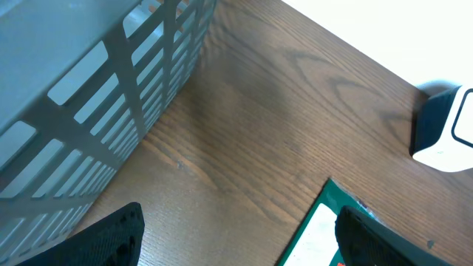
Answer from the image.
the green packet L-R distance from jaws: Right by 10 cm
the green packet depth along approach from the gripper tips: 15 cm
Image-frame vertical shift to point the jaws at the green packet: Down
